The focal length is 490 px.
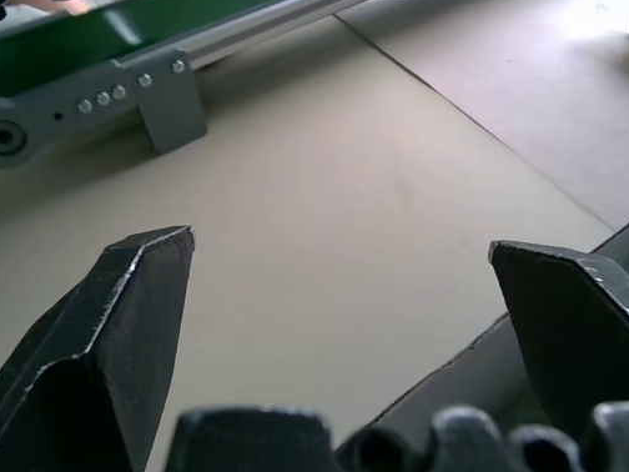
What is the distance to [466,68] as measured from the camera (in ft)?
1.24

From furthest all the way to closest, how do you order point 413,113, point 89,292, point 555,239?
point 413,113
point 555,239
point 89,292

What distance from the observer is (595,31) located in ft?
1.32

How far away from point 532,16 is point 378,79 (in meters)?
0.17

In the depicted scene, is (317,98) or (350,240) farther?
(317,98)

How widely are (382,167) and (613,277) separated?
0.24 m

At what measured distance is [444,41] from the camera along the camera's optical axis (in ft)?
1.33

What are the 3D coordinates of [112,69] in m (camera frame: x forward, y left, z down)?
(0.282, 0.117, -0.097)

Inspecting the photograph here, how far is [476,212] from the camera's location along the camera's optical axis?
0.904ft

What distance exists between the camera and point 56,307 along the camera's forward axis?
6.7cm

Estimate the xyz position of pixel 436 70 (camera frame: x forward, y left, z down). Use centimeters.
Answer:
(37.7, -9.4, -12.8)

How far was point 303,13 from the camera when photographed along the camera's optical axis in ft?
1.14

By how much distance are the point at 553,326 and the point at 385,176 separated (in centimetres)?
22.4

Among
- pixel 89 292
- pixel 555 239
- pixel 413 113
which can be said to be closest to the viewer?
pixel 89 292

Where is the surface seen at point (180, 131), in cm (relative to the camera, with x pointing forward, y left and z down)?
(32.8, 9.0, -7.0)

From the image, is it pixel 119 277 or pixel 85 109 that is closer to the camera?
pixel 119 277

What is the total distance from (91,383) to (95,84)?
0.859 ft

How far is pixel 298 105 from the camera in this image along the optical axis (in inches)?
14.04

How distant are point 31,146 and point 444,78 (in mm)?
284

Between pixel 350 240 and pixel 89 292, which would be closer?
pixel 89 292

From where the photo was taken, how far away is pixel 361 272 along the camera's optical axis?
9.88 inches

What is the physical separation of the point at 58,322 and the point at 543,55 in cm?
41.6

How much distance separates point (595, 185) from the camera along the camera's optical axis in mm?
285
